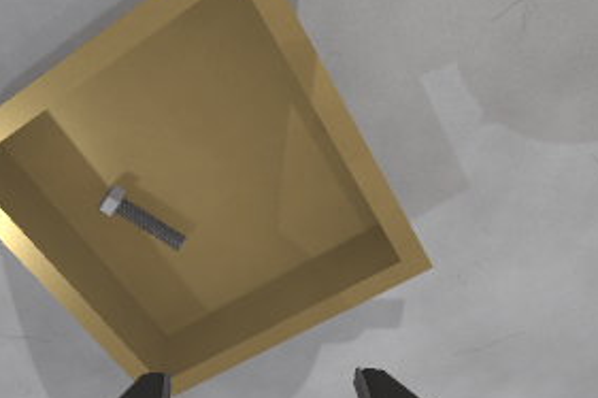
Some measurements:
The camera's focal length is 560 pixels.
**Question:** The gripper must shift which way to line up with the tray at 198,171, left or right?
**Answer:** left

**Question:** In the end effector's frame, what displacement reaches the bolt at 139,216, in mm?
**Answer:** left: 34, up: 8 and forward: 65

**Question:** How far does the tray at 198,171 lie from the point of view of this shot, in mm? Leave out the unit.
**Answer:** 176

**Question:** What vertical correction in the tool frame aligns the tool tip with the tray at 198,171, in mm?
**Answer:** up: 20

